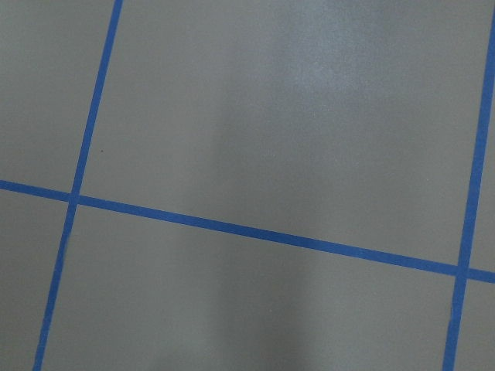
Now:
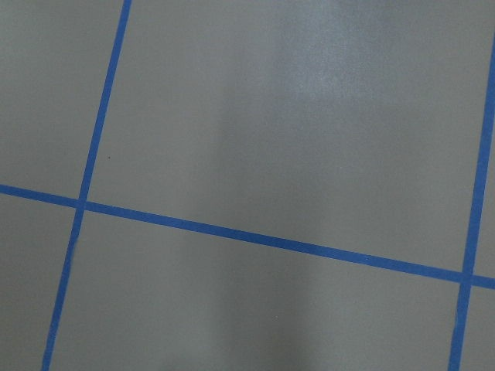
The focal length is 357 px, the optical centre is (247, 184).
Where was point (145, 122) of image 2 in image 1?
[139, 115]
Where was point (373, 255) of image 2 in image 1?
[368, 248]
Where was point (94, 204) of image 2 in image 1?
[87, 198]
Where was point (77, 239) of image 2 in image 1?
[70, 234]
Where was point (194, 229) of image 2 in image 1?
[188, 223]
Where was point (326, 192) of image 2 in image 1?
[320, 186]
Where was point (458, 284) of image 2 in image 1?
[453, 277]
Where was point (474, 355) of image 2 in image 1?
[469, 349]
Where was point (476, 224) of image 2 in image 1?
[471, 217]
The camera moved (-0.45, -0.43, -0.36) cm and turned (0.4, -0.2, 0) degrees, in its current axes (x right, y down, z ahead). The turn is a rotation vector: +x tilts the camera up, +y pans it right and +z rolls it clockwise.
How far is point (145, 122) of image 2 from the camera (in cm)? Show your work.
Same point in image 1: (139, 115)
Lens distortion: small
Corrected for the turn = (139, 115) rotated by (-0.4, 0.2, 0) degrees = (141, 118)
Disparity in x = 141 - 145 = -4 px, too small to triangulate
Depth by eye ~ 39.5 cm
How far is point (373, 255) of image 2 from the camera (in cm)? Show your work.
Same point in image 1: (368, 248)
Lens distortion: small
Corrected for the turn = (368, 248) rotated by (-0.4, 0.2, 0) degrees = (370, 251)
Disparity in y = 251 - 255 = -4 px, too small to triangulate
Depth by eye ~ 34.9 cm
